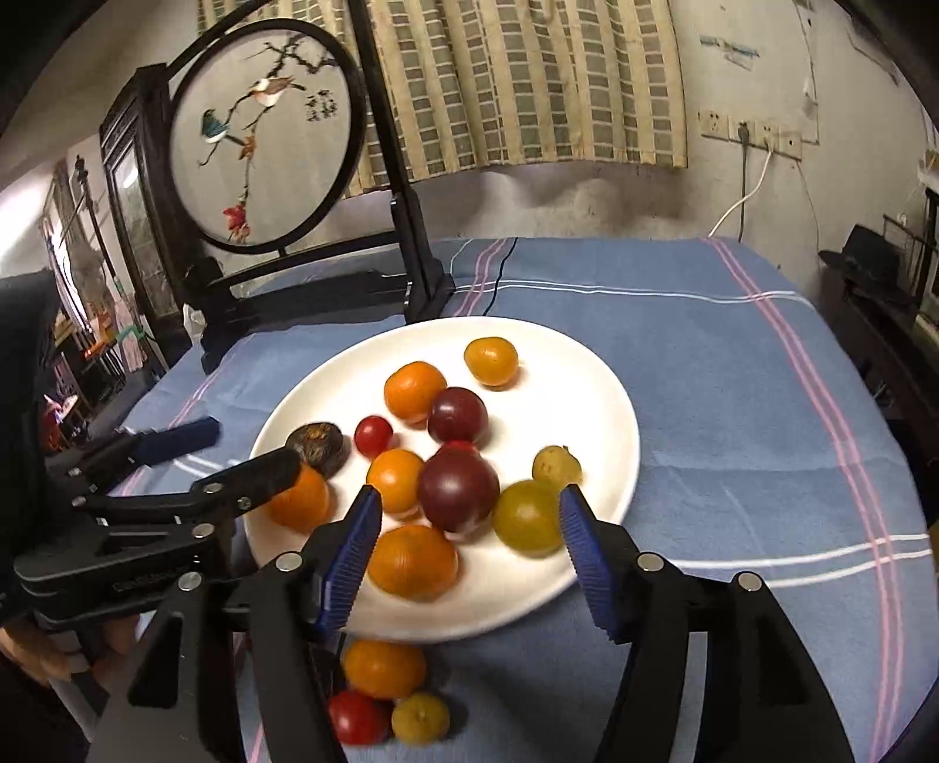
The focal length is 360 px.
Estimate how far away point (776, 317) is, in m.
0.270
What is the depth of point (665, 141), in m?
0.570
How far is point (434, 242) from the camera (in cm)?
55.3
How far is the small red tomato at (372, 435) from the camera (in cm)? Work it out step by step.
True size ≈ 2.8 cm
Opposite edges: (356, 448), (389, 423)
Apparent size = sqrt((389 - 356)^2 + (448 - 423)^2) = 41 px
Distance from the camera = focal length * true size / apparent size = 360 * 2.8 / 41 = 24.6 cm
